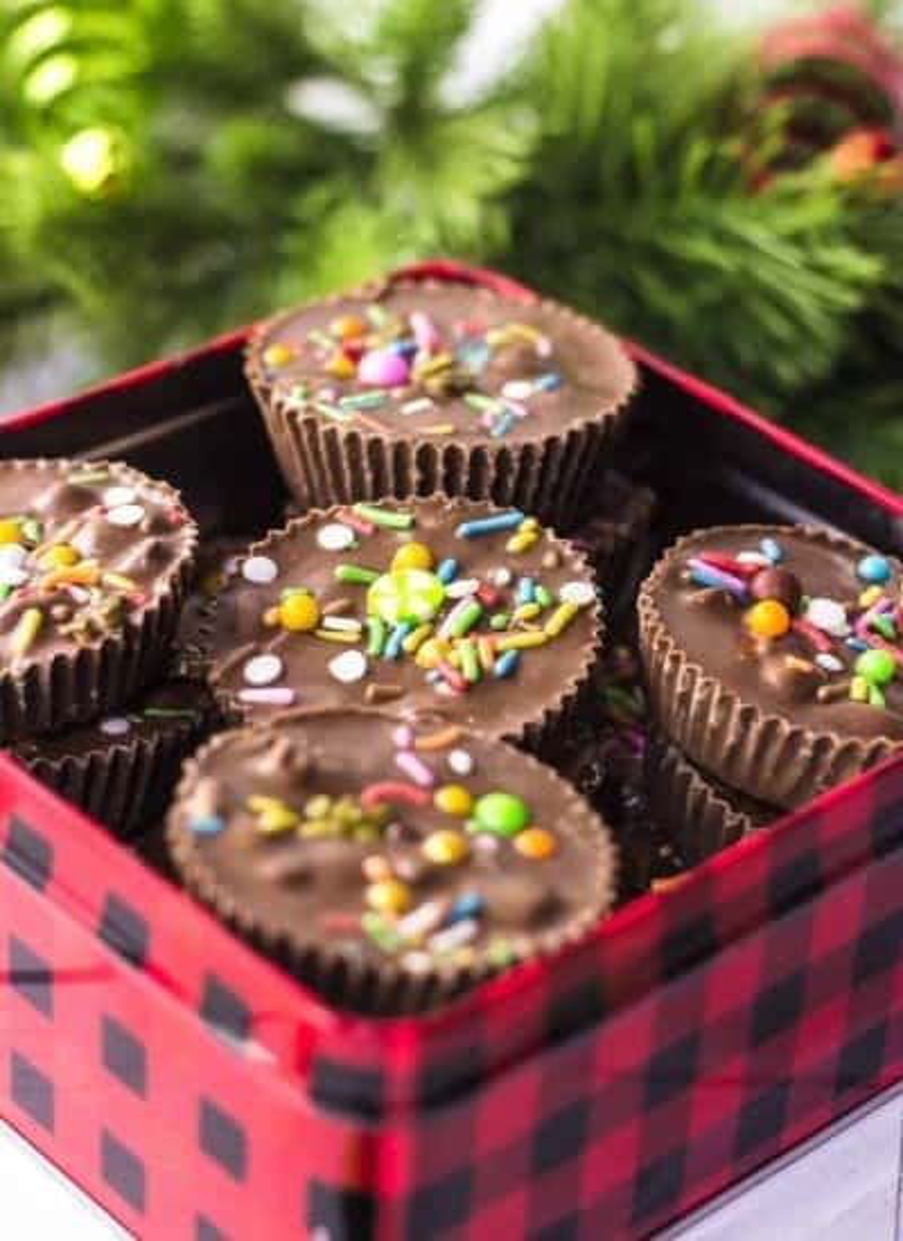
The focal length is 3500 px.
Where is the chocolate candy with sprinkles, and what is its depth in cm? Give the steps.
Position in the image: (389, 851)
Edges: (172, 820), (610, 887)
Size in the image = √((610 - 172)² + (887 - 820)²) = 443 px
Real size ≈ 6.4 cm
Depth = focal length · real size / size in the image = 3500 · 6.4 / 443 = 50.6 cm
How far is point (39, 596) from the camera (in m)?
0.566
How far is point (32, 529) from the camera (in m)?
0.585
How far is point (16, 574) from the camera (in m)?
0.572
